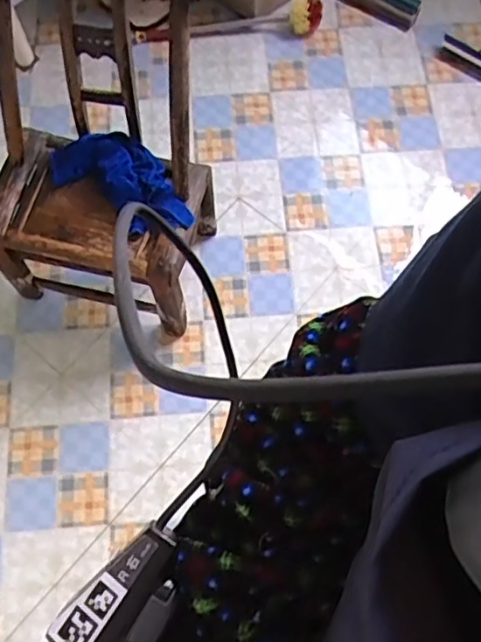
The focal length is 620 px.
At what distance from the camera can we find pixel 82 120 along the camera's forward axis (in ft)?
3.866

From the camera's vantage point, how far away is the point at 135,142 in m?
1.186

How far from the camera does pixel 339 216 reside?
1.444 m

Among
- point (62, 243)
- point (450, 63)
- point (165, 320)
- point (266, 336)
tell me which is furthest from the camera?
point (450, 63)

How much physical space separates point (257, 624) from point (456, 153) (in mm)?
1417

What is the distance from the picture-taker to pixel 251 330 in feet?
4.632

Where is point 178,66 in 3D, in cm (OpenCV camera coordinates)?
(-10.2, -42.1, 101.6)

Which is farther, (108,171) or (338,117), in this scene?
(338,117)

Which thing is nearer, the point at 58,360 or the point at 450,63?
the point at 58,360

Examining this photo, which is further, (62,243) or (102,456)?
(102,456)

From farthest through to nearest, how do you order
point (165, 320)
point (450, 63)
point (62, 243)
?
point (450, 63) > point (165, 320) > point (62, 243)

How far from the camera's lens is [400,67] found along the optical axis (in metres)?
1.666

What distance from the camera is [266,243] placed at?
1.447 m

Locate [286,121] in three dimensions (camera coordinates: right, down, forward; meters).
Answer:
(0.118, -0.514, 1.580)

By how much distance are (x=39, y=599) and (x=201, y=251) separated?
78.5cm

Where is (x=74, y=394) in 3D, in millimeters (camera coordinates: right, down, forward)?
(-357, 159, 1340)

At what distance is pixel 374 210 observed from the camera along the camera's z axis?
144.0 cm

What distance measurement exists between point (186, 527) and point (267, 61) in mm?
1584

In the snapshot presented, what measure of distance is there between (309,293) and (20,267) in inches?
24.79

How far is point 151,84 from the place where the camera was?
1.684 m

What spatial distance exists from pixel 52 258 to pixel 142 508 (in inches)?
20.66

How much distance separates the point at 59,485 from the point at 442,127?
4.128 ft

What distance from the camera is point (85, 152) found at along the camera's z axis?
48.70 inches
